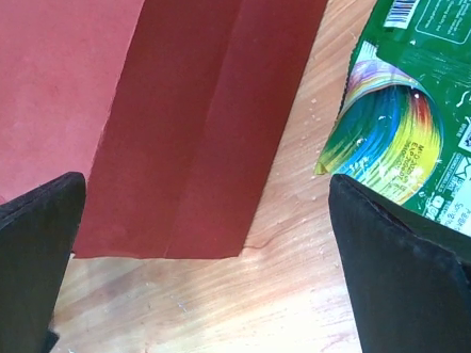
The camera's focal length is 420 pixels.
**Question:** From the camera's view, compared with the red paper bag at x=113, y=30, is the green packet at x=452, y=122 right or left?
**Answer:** right

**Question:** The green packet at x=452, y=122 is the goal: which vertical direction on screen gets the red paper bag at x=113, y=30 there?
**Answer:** down

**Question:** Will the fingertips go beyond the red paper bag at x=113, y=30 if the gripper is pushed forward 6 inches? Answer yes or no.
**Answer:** yes

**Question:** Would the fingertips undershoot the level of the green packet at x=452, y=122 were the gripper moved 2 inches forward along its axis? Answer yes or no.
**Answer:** no

